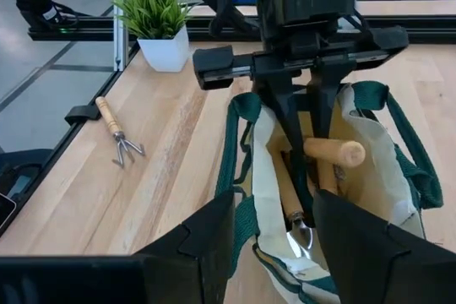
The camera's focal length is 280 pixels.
Relative to my fingers, the bag at <393, 182> is on my right.
Horizontally, the wooden tool handle at <342, 152> is offset from the gripper to the right.
Counting only the direction the gripper points, the wooden tool handle at <342, 152> is ahead of the jaw tips by 3.0 inches.
The approach-axis offset between the TCP and the bag at <393, 182> is 2.6 inches.
